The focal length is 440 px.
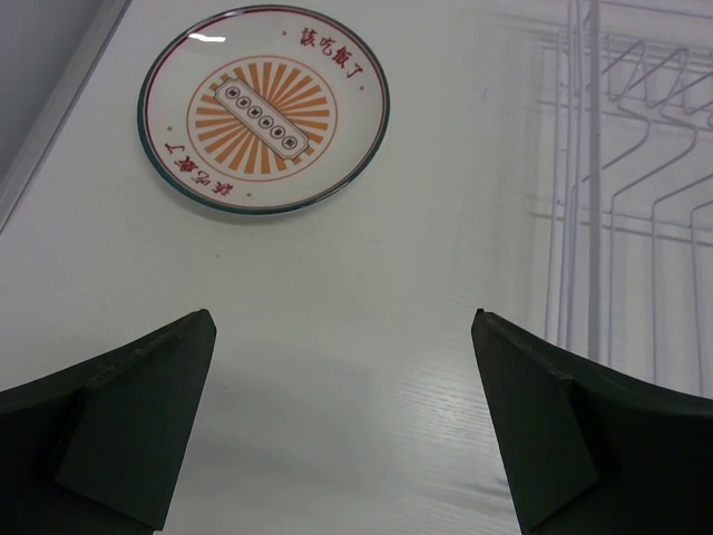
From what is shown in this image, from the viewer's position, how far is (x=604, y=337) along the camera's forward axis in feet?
1.040

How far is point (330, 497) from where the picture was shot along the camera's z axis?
279 millimetres

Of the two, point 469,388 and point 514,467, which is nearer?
point 514,467

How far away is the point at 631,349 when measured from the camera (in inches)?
12.38

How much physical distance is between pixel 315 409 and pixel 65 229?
23.9 cm

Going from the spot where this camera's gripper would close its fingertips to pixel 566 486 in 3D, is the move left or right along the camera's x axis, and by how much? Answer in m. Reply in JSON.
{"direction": "right", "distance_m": 0.047}

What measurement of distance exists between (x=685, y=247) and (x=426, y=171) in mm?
215

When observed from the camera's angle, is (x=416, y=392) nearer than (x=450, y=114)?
Yes

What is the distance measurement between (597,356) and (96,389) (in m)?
0.320

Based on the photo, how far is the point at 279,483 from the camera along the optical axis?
281mm

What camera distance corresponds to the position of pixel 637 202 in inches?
14.01

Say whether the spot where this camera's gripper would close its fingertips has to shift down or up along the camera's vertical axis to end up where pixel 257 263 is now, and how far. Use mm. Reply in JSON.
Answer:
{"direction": "up", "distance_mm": 22}

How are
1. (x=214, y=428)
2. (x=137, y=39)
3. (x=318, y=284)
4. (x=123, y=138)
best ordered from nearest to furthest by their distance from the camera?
1. (x=214, y=428)
2. (x=318, y=284)
3. (x=123, y=138)
4. (x=137, y=39)

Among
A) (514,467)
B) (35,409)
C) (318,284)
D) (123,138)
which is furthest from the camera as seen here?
(123,138)

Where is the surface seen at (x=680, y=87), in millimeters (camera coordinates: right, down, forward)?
(293, -166, 397)

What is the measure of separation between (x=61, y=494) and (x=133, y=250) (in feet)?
0.946

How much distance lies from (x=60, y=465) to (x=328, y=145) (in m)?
0.316

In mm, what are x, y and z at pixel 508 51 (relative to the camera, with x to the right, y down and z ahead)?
(139, -202, 406)

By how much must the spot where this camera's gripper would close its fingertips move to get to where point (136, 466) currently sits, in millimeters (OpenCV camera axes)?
(-45, 27, -50)

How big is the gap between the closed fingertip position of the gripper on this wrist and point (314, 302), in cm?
17.5

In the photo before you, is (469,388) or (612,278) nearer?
(469,388)

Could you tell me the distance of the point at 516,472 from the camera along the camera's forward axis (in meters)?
0.112

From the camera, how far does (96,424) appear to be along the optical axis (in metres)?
0.084

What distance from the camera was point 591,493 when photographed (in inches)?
3.00

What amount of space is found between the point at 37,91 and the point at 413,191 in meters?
0.346

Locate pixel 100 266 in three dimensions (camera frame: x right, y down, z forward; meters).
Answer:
(-0.195, -0.001, 0.326)

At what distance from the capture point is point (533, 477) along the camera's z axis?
102mm
